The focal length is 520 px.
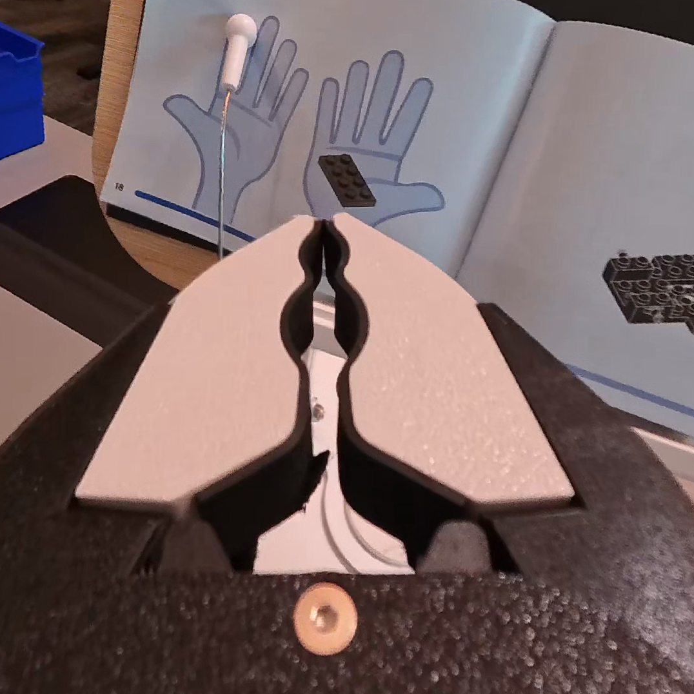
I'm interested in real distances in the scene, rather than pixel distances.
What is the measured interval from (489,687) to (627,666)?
1.3 cm

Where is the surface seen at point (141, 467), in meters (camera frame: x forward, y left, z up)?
(0.070, 0.027, -0.014)

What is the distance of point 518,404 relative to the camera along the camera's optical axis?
0.08m

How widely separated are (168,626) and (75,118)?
7.201 feet

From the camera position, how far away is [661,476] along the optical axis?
2.86 inches

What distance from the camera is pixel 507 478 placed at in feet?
0.23

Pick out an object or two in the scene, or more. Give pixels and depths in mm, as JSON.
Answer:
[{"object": "manual", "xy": [376, 144], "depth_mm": 157}]

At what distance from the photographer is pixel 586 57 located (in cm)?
14.0

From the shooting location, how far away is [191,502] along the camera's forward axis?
0.221 feet

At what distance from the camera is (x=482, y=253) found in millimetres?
168

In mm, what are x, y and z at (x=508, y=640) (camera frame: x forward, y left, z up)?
(55, -15, -26)

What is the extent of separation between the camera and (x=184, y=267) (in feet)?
0.65

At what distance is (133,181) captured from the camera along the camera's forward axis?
18.1cm
